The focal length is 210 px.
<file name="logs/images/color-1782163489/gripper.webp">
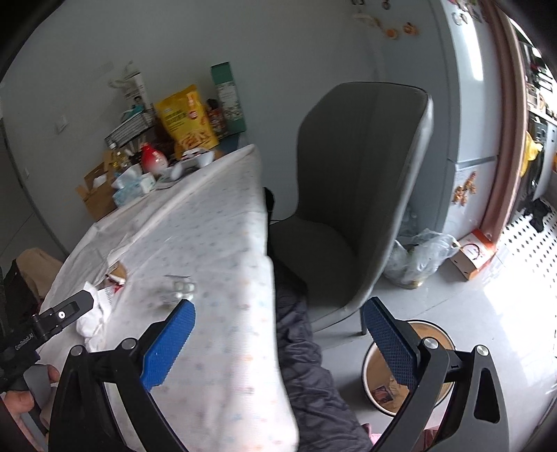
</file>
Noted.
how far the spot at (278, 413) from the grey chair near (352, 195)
52.4 centimeters
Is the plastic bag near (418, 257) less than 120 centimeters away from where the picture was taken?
yes
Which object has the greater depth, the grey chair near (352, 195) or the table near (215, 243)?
the grey chair
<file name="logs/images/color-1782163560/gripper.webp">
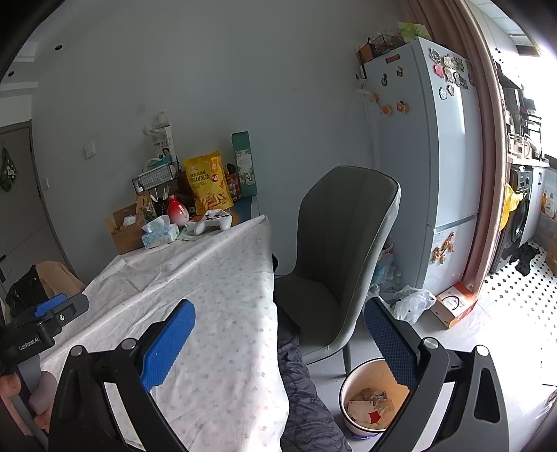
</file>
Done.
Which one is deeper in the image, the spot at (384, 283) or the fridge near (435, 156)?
the spot at (384, 283)
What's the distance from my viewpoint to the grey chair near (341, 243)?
68.8 centimeters
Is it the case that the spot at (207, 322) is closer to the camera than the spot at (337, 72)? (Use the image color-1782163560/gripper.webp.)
yes
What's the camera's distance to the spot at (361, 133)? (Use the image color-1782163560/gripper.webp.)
106.8 centimeters
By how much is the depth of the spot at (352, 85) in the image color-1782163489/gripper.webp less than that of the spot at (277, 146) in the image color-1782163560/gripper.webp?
63.3 centimeters
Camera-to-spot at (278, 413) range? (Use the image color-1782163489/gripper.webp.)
13.8 centimeters
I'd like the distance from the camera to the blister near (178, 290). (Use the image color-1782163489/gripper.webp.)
24.2 centimeters
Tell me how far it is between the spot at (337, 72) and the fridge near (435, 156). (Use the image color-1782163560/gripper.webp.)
71.9 centimeters
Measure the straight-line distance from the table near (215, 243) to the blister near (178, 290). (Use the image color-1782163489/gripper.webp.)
8.6 centimeters
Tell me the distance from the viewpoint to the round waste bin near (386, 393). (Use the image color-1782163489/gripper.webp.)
44.9 centimeters
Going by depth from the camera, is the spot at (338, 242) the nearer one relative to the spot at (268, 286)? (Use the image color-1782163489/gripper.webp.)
no
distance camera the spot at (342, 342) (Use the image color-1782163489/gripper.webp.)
78.8 centimeters
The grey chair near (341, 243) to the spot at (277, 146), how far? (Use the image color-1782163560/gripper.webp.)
68.4 centimeters
